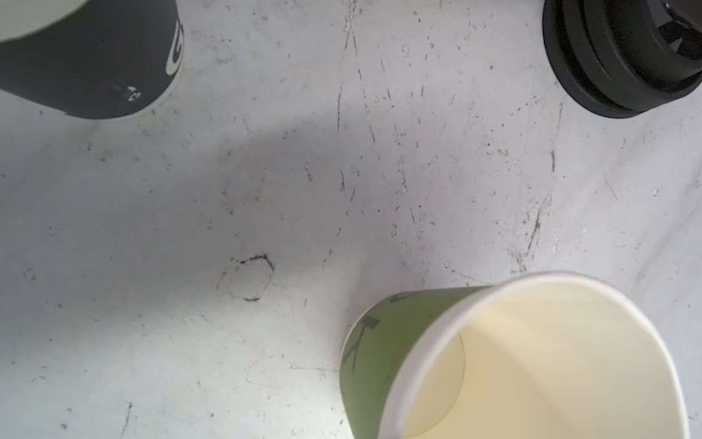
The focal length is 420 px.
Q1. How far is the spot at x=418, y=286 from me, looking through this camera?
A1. About 20.8 centimeters.

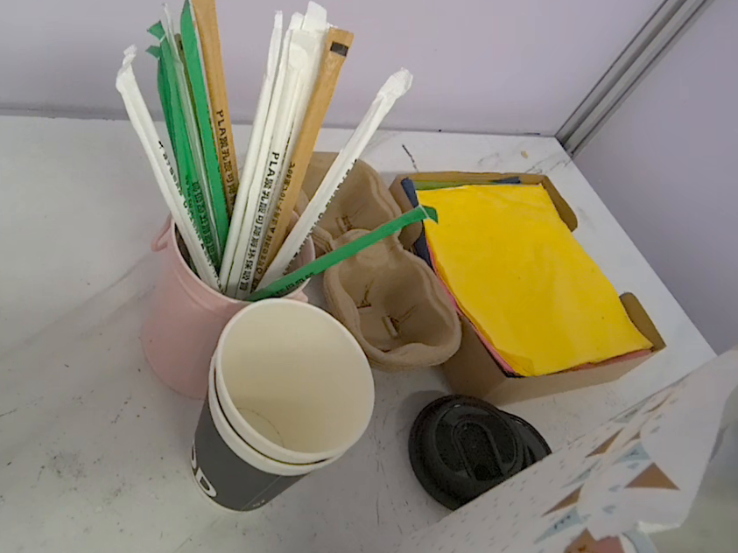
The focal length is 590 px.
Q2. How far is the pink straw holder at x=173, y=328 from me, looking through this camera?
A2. About 36.5 centimeters.

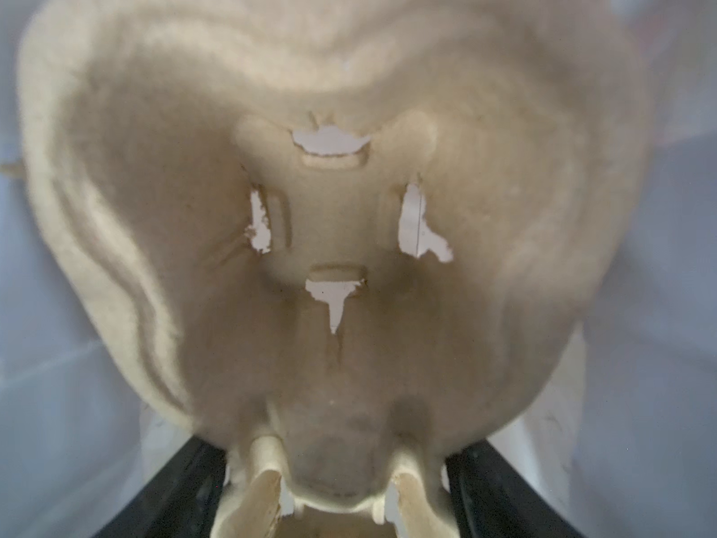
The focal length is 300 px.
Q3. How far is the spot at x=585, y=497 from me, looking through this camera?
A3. About 32.8 centimeters.

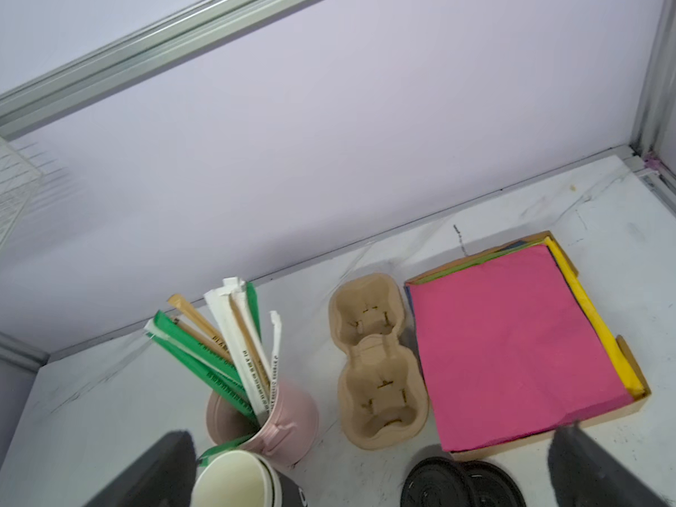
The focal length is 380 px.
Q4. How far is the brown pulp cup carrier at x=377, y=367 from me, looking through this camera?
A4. About 48.4 centimeters.

